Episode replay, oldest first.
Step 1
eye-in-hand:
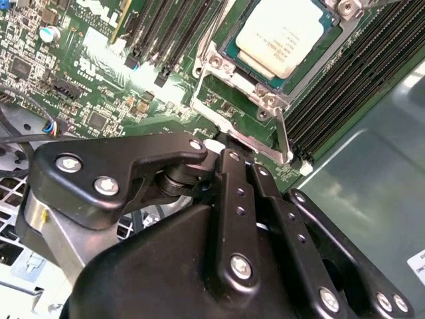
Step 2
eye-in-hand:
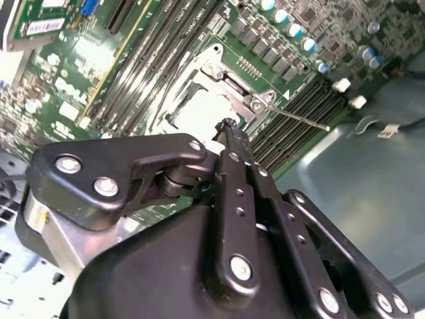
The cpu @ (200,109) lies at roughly 211 mm from the camera.
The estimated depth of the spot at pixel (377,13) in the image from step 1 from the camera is 161 mm.
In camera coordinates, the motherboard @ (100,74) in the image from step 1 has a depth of 181 mm.
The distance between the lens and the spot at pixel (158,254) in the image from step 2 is 66 mm.
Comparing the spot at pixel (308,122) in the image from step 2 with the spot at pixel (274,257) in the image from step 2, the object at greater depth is the spot at pixel (308,122) in the image from step 2.
